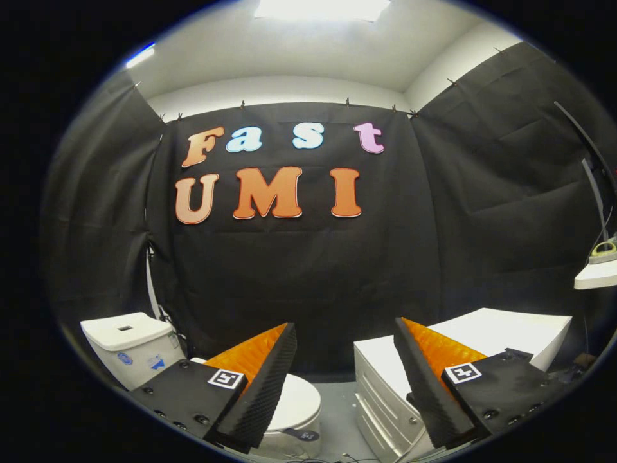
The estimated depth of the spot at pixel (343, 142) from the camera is 121.1 cm.
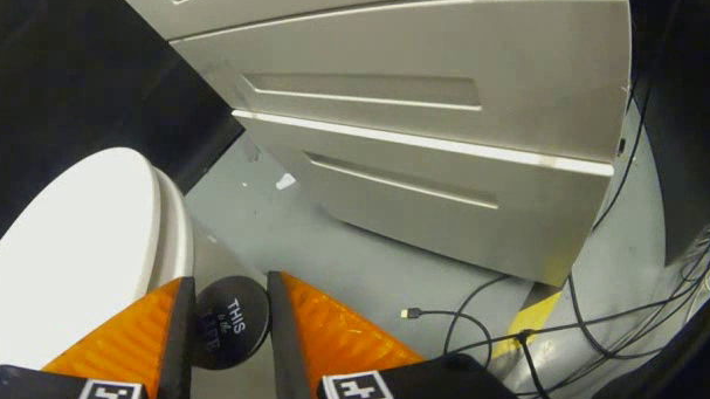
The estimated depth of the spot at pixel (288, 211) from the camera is 63.0 cm.
